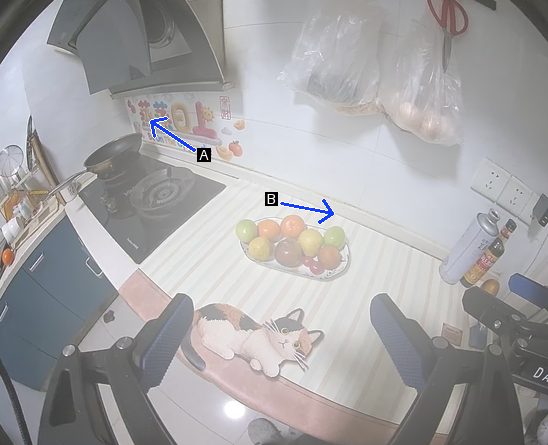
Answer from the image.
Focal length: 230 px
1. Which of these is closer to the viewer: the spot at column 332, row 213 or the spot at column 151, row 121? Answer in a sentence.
The spot at column 332, row 213 is closer.
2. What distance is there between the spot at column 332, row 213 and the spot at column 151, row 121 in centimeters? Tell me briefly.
About 92.0 cm.
